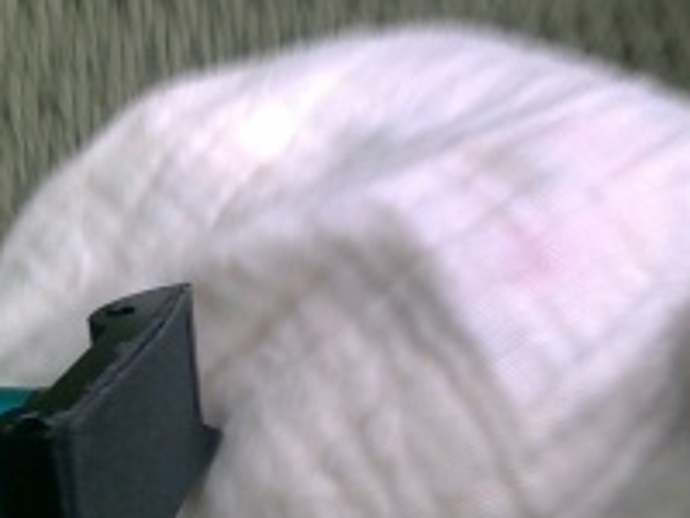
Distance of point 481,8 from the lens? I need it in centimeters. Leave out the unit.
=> 18.9
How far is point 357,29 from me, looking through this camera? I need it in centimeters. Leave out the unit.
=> 18.3
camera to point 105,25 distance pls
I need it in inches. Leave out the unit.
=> 7.0
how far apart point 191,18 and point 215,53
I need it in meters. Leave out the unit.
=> 0.011
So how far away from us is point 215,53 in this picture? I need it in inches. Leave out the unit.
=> 7.0
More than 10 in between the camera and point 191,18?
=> no
